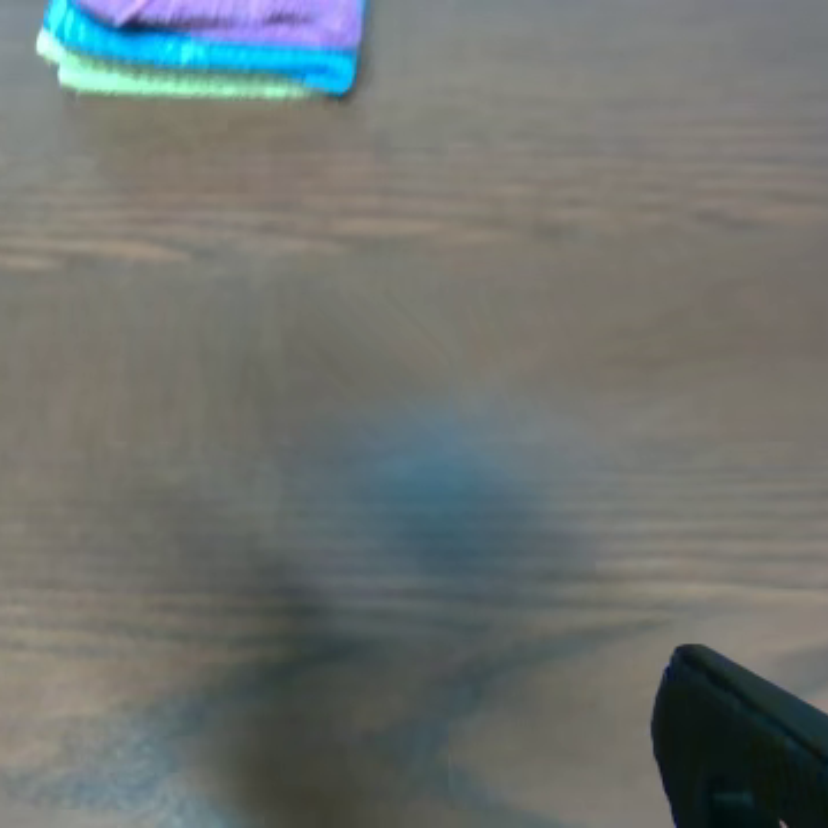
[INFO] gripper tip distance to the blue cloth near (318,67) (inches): 14.0
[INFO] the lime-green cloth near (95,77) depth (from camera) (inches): 15.8
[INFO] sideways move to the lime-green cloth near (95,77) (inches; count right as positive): -4.5
